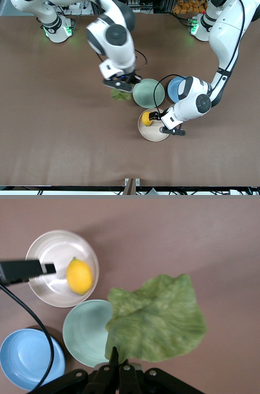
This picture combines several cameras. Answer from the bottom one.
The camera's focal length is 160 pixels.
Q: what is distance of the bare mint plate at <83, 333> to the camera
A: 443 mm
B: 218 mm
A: A
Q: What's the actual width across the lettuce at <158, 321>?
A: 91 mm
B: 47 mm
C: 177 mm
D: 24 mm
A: A
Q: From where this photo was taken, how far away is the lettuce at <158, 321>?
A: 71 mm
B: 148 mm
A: B
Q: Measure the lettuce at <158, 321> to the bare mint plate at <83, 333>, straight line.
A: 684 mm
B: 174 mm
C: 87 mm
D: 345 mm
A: D
